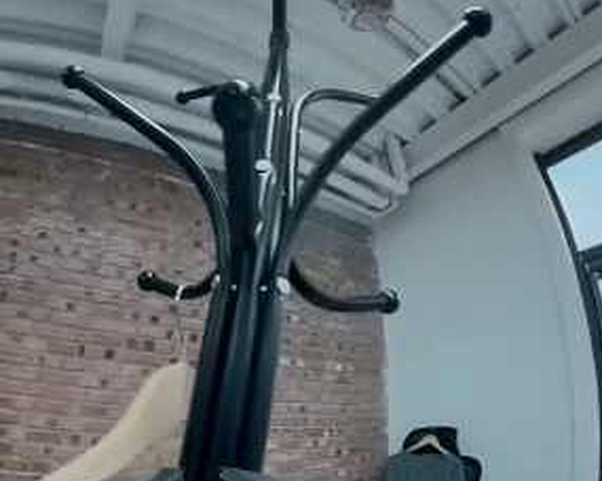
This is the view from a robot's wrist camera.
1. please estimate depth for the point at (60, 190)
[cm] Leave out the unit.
117.6
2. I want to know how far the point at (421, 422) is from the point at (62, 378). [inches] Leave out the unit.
73.7
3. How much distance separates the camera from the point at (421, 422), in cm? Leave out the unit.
168.8
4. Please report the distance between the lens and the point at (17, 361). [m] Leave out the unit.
0.802
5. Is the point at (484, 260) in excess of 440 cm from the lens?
no
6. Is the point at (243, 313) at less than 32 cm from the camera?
yes
